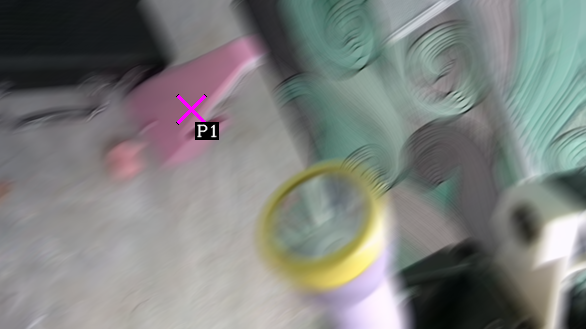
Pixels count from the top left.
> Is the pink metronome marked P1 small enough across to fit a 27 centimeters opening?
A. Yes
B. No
A. Yes
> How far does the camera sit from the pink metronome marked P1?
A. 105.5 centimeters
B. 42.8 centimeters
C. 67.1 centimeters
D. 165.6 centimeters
B. 42.8 centimeters
